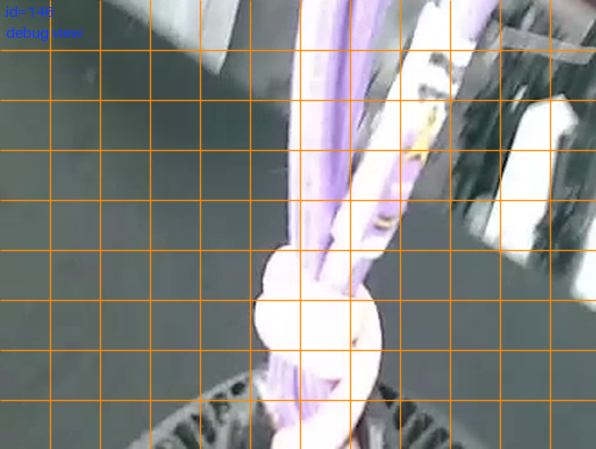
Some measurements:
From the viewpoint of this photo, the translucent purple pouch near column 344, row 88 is one hundred five millimetres away.
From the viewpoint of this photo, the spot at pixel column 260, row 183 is four hundred eight millimetres away.
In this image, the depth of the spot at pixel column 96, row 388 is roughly three hundred forty-one millimetres.
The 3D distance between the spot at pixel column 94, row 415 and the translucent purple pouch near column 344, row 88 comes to two hundred sixty-five millimetres.
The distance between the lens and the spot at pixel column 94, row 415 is three hundred thirty-six millimetres.
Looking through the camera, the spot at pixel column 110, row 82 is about four hundred six millimetres away.
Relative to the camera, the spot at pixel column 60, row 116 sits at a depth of three hundred eighty-nine millimetres.
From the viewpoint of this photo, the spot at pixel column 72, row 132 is three hundred eighty-eight millimetres away.
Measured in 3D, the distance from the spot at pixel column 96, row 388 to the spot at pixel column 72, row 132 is one hundred twenty-one millimetres.
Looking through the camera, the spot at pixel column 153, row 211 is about three hundred eighty-three millimetres away.
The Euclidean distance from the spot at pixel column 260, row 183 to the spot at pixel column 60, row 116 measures ninety-seven millimetres.
